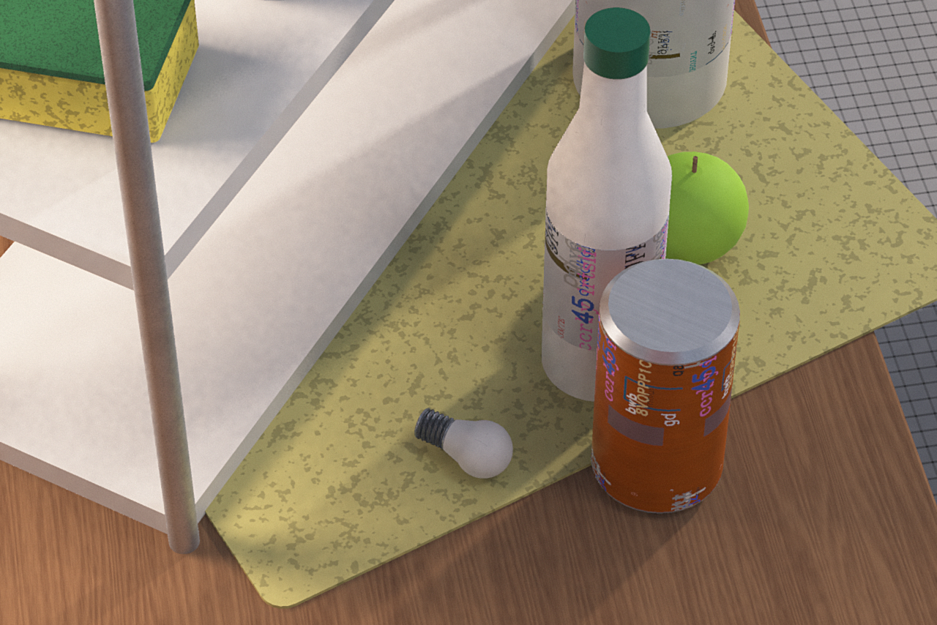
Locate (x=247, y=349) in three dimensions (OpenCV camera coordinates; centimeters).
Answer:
(-11.3, 1.9, 140.4)

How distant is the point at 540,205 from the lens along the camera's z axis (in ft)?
4.892

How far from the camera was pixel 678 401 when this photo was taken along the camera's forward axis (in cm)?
128.2

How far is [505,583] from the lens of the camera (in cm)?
132.7

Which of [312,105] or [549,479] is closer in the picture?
[549,479]

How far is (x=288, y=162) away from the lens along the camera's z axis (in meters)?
1.493

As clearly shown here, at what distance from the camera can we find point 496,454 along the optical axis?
1.348m

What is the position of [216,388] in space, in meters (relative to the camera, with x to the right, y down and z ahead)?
(-0.128, 0.038, 1.387)

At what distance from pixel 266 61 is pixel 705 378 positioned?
0.254 m

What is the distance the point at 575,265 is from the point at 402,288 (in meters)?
0.151

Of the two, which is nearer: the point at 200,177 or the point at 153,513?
the point at 200,177

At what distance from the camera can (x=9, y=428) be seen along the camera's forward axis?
1370 mm

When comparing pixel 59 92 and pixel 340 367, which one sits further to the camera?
pixel 340 367

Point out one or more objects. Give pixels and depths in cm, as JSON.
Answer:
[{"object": "can", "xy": [663, 384], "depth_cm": 127.3}, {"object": "bulb", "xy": [468, 442], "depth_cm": 134.9}]

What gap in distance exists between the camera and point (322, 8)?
1309 millimetres

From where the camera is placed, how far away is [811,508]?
135.7cm

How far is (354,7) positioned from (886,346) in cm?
138.0

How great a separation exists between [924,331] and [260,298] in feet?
4.283
